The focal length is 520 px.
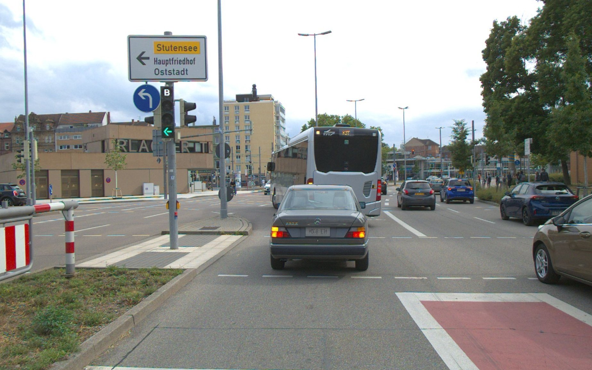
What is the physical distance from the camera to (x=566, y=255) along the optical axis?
7146 millimetres

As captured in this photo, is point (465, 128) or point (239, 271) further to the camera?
point (465, 128)

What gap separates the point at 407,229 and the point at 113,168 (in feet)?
154

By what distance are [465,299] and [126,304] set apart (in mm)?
4228

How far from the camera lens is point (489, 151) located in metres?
31.7

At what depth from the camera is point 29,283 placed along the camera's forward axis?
7519mm

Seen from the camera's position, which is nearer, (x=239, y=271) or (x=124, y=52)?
(x=239, y=271)

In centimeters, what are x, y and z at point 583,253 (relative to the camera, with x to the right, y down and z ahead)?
(377, 86, 674)

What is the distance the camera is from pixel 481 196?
34.2 m

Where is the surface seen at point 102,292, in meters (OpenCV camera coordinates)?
(-2.59, 1.38, 6.98)

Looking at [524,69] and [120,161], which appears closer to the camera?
[524,69]

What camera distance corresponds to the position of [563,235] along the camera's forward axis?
7.36 meters

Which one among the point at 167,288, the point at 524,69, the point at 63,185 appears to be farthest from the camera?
the point at 63,185

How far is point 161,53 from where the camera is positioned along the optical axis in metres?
11.3

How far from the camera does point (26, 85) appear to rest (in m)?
29.6

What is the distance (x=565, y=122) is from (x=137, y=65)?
16.6 metres

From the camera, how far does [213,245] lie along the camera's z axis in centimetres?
1231

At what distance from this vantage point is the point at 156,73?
11.3 m

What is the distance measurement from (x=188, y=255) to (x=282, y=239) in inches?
139

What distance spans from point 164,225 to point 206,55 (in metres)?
8.35

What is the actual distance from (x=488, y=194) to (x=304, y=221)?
91.2ft

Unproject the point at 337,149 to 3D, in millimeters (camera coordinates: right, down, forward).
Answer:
(1348, -1086, 16701)

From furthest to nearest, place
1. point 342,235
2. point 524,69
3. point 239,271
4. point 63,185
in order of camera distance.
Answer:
point 63,185 > point 524,69 > point 239,271 > point 342,235
